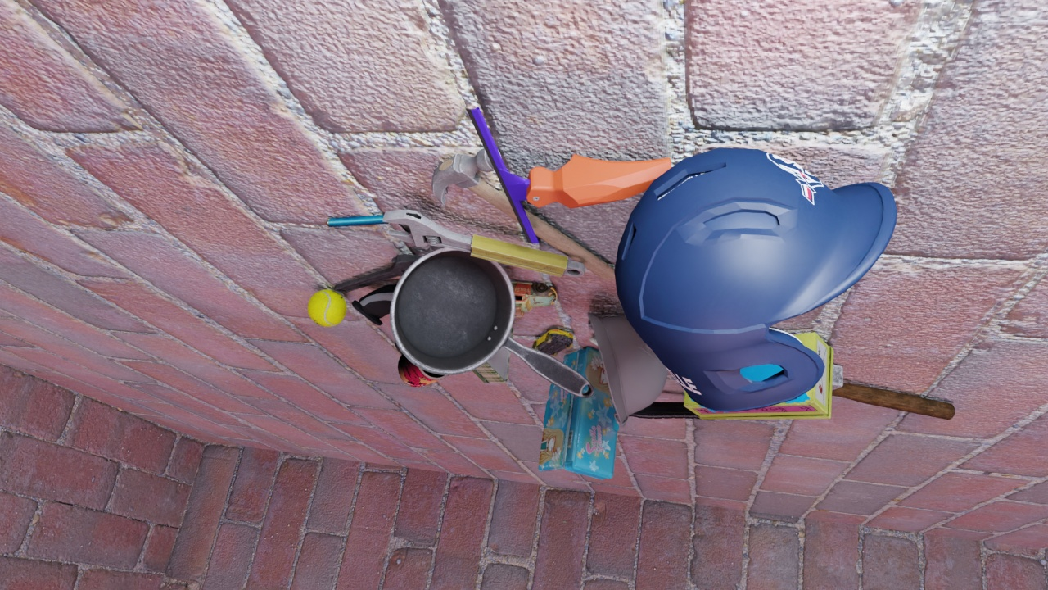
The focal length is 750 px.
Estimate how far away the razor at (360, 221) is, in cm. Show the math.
Opposite edges: (326, 223), (384, 219)
Real size parallel to the image plane ≈ 7.8 cm
Apparent size = √((384 − 326)² + (223 − 219)²) = 58 px
Depth = focal length × real size / apparent size = 750 × 7.8 / 58 = 100.9 cm
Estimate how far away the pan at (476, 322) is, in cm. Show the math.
Opposite edges: (398, 349), (583, 377)
Real size parallel to the image plane ≈ 27.7 cm
Apparent size = √((583 − 398)² + (377 − 349)²) = 187 px
Depth = focal length × real size / apparent size = 750 × 27.7 / 187 = 111.1 cm
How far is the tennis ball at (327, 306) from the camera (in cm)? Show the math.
Opposite edges: (307, 308), (346, 308)
Real size parallel to the image plane ≈ 6.9 cm
Apparent size = 346 − 307 = 39 px
Depth = focal length × real size / apparent size = 750 × 6.9 / 39 = 132.7 cm
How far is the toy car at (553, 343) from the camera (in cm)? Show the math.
Opposite edges: (534, 349), (570, 330)
Real size parallel to the image plane ≈ 7.4 cm
Apparent size = √((570 − 534)² + (349 − 330)²) = 41 px
Depth = focal length × real size / apparent size = 750 × 7.4 / 41 = 135.4 cm
